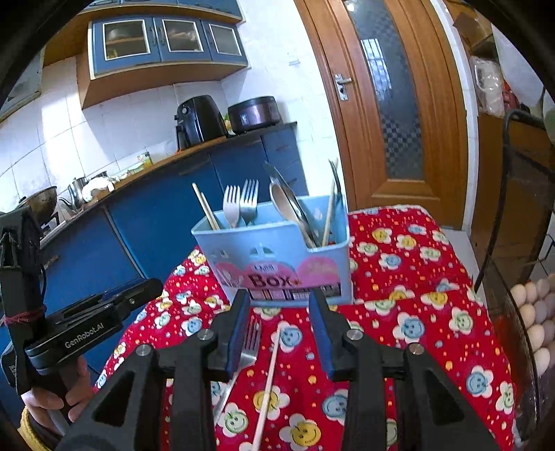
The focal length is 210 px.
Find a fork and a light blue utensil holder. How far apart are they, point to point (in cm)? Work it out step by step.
Fork: pixel (251, 343), depth ≈ 24.3 cm
Light blue utensil holder: pixel (264, 257), depth ≈ 23.9 cm
Difference across the image ≈ 11.1 cm
Depth difference = 24.3 - 23.9 = 0.4 cm
Distance = √(difference across the image² + depth difference²) = √(11.1² + 0.4²) = 11.1 cm
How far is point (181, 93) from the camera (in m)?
1.064
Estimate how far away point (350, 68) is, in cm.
90.1
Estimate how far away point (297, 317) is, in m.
0.261
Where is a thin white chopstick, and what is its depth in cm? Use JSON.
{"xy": [332, 196], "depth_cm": 24.1}
